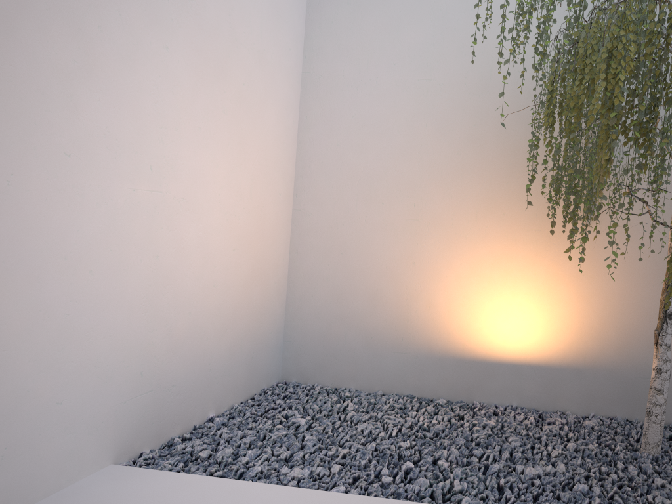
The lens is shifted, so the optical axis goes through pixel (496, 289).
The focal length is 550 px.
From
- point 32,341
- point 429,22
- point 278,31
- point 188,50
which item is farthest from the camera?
point 429,22

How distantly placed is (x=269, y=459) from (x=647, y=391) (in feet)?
7.36

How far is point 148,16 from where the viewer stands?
2.19 meters

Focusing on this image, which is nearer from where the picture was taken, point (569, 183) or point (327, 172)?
point (569, 183)

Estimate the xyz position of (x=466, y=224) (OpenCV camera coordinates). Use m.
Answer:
(-0.17, -0.41, 3.53)

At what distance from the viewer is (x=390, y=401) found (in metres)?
3.46

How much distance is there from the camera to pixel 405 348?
3.64 meters

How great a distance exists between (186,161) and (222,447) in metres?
1.33

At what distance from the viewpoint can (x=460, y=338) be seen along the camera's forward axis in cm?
360

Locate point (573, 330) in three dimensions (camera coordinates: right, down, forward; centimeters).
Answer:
(53, 26, 353)

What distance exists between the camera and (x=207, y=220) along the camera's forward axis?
273 centimetres

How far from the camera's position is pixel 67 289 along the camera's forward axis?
196 centimetres

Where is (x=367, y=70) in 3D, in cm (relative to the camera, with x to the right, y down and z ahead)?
(-81, -139, 351)

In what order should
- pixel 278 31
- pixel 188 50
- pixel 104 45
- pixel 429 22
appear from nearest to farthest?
1. pixel 104 45
2. pixel 188 50
3. pixel 278 31
4. pixel 429 22

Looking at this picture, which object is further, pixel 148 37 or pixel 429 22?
pixel 429 22

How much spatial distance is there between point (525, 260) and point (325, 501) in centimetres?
191

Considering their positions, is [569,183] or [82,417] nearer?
[82,417]

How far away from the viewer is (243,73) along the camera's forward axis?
9.49ft

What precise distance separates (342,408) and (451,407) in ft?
2.21

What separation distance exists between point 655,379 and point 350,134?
7.93 feet

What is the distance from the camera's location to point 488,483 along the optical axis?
2.45 metres

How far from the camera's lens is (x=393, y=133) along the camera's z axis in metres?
3.52

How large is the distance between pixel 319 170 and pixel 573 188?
5.64 ft
